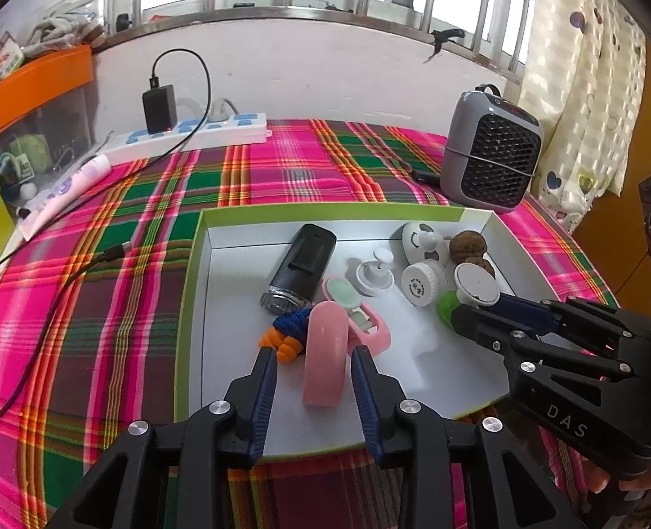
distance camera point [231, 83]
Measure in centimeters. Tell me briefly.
The depth of point [231, 83] is 40.6 centimeters.

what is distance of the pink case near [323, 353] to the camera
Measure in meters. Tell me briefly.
Looking through the camera, the pink case near [323, 353] is about 0.112 meters away.

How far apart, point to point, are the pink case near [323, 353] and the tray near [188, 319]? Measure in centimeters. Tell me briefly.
The estimated distance from the tray near [188, 319] to the pink case near [323, 353] is 6.5 centimeters.

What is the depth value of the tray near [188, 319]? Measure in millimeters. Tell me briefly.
Measured from the camera, the tray near [188, 319] is 116 millimeters away.

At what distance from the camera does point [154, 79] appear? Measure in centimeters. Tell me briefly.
Seen from the camera, point [154, 79] lies at a depth of 26.2 centimeters.

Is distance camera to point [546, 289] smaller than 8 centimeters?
no

